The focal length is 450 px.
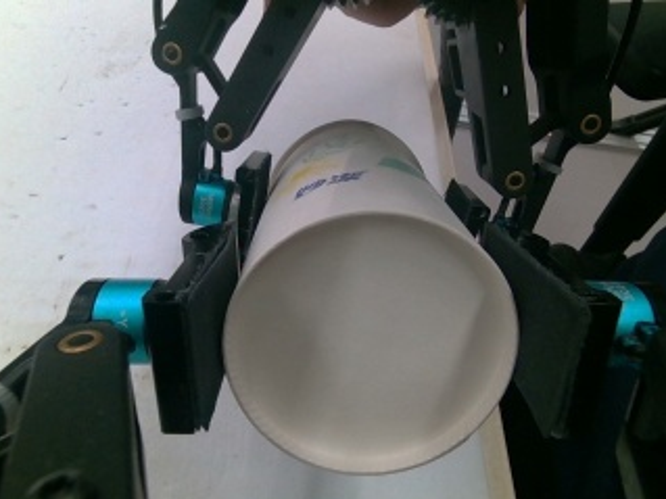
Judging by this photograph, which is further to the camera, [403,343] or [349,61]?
[349,61]

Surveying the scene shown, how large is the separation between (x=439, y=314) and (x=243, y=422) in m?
0.137

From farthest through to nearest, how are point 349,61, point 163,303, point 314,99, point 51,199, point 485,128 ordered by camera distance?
point 349,61 → point 314,99 → point 51,199 → point 485,128 → point 163,303

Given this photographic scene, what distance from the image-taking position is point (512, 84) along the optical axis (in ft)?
0.377

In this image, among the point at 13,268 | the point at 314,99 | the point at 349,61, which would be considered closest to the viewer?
the point at 13,268

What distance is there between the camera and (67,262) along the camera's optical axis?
217 millimetres

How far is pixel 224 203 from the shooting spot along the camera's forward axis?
13.1cm

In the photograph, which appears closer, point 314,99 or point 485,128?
point 485,128

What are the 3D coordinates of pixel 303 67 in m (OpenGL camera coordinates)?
(-0.021, 0.127, -0.316)

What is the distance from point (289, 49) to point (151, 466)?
0.526 ft

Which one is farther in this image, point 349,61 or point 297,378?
point 349,61

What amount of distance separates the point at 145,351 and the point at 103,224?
17.8 centimetres

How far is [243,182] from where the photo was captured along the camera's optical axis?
0.451 feet

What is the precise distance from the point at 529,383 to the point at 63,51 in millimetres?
345

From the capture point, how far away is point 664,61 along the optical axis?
29.0cm

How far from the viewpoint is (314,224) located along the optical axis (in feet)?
0.238

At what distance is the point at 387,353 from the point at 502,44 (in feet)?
0.268

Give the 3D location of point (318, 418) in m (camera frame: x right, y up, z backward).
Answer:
(-0.003, -0.031, -0.083)

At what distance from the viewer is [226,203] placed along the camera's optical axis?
0.131m

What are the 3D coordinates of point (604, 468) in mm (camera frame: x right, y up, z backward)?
(149, -120, -251)

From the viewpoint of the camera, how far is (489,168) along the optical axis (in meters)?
0.126

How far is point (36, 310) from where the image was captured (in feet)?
0.665

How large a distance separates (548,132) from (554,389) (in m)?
0.078
